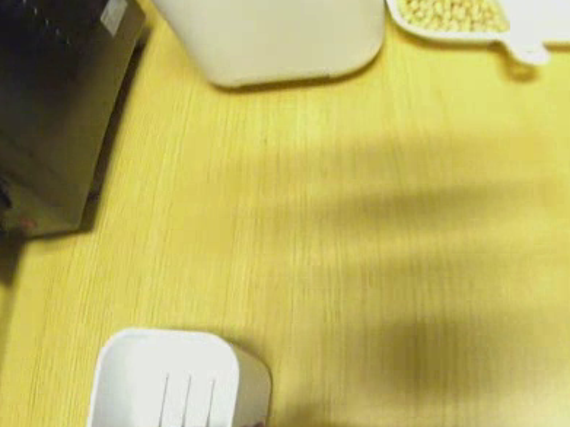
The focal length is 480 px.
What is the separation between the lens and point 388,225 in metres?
0.24

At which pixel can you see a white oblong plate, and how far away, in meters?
(159, 402), 0.219 meters

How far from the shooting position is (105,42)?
31.4 cm

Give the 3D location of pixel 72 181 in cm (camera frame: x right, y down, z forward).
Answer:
(-13.1, -2.7, 27.8)

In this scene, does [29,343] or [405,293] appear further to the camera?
[29,343]

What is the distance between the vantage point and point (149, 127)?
0.33 m

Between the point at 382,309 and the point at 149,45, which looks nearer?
the point at 382,309

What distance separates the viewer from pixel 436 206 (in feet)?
0.78

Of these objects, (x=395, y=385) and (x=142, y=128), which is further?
(x=142, y=128)

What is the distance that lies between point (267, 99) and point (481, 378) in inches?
8.90

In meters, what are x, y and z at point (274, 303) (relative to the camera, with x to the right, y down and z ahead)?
(-0.005, 0.052, 0.237)

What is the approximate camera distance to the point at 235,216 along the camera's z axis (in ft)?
0.87

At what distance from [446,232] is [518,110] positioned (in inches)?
3.93

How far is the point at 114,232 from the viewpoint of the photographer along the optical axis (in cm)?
28.6

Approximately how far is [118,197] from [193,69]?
0.13 meters

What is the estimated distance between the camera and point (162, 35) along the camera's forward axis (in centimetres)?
38.8

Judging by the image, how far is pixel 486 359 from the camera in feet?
0.63

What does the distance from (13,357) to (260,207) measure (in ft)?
0.65
